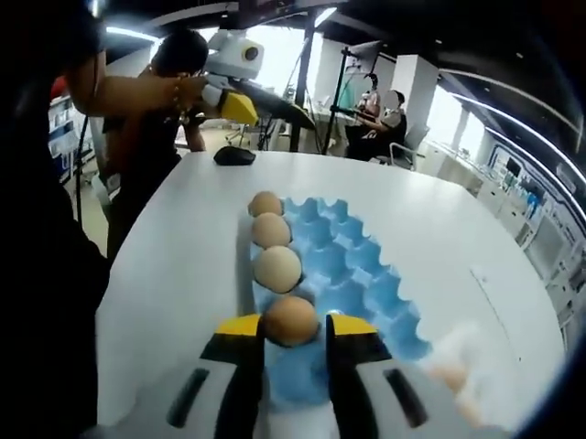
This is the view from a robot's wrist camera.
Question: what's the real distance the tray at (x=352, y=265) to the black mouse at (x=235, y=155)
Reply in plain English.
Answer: The direct distance between the tray at (x=352, y=265) and the black mouse at (x=235, y=155) works out to 35.3 cm.

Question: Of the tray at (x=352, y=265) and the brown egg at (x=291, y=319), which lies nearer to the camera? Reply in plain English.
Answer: Of the tray at (x=352, y=265) and the brown egg at (x=291, y=319), the lower depth value goes to the brown egg.

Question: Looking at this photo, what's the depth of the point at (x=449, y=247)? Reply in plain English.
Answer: The point at (x=449, y=247) has a depth from the camera of 28.8 cm.

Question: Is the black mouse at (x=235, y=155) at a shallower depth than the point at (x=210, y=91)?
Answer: No.

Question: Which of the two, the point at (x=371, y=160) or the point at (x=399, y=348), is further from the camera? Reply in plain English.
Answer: In this photo, of the point at (x=371, y=160) and the point at (x=399, y=348), the more distant one is the point at (x=371, y=160).

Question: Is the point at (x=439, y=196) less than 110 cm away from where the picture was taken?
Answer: Yes.

